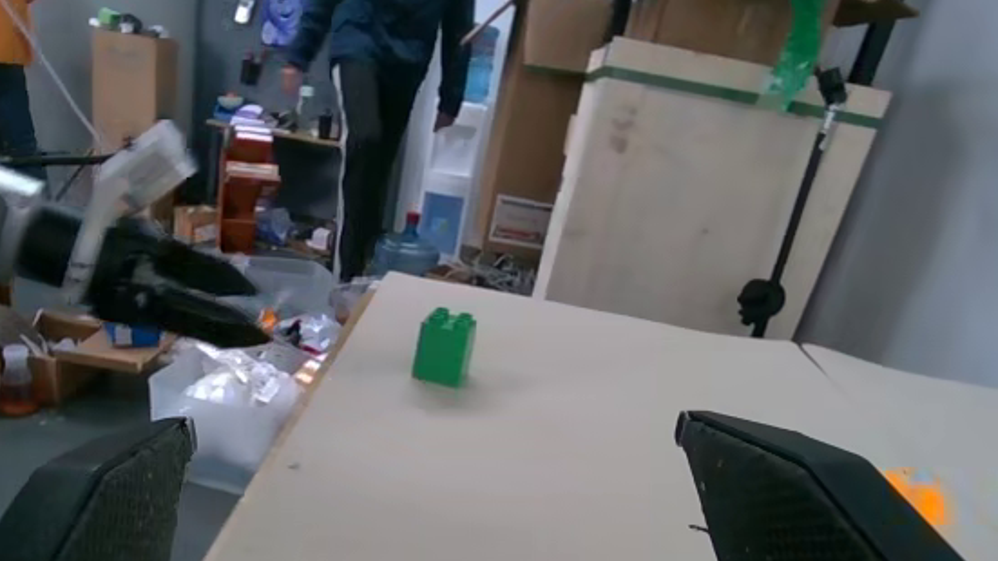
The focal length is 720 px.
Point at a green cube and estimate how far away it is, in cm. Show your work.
Location: (444, 351)
Endpoints: (438, 382), (451, 313)
Size in the image = sqrt((451 - 438)**2 + (382 - 313)**2) = 70 px
Actual size ~ 4.8 cm
Distance from the camera = focal length * actual size / size in the image = 720 * 4.8 / 70 = 49.4 cm
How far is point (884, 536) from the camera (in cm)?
6.6
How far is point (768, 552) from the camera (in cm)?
8.1
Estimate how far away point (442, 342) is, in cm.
46.6
